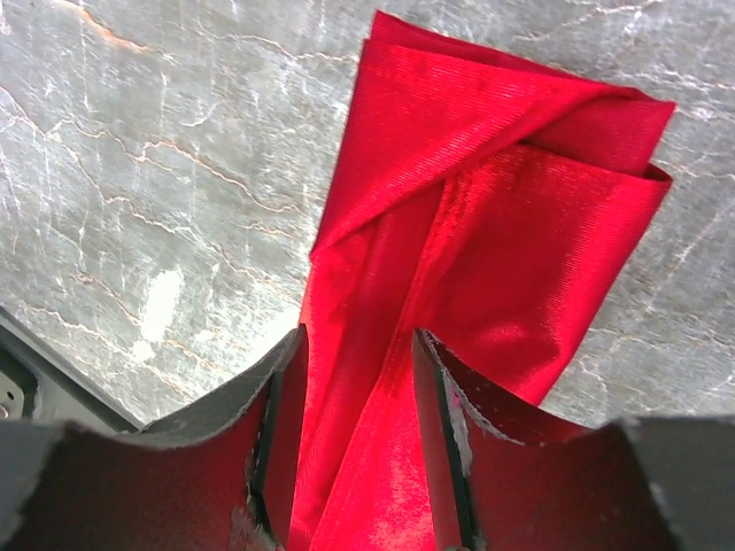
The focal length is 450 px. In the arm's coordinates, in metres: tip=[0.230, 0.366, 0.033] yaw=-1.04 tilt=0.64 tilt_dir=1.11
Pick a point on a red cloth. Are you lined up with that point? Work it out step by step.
Red cloth: pixel (496, 192)
Spot straight below the gripper: (364, 333)
Error right in the image ≈ 0.039 m
Error up in the image ≈ 0.049 m
Image right, in the arm's axes = (cos(yaw), sin(yaw)) = (cos(-1.04), sin(-1.04)) = (0.506, -0.862)
Image up, in the arm's axes = (-sin(yaw), cos(yaw)) = (0.862, 0.506)
Move = error right × image right + error up × image up = 0.039 × (0.506, -0.862) + 0.049 × (0.862, 0.506) = (0.062, -0.009) m
Target = tip + move = (0.230, 0.366) + (0.062, -0.009) = (0.292, 0.357) m
Distance to move = √(0.062² + (-0.009)²) = 0.063 m
Lined up (within 0.02 m)? 0.063 ≥ 0.02, so no
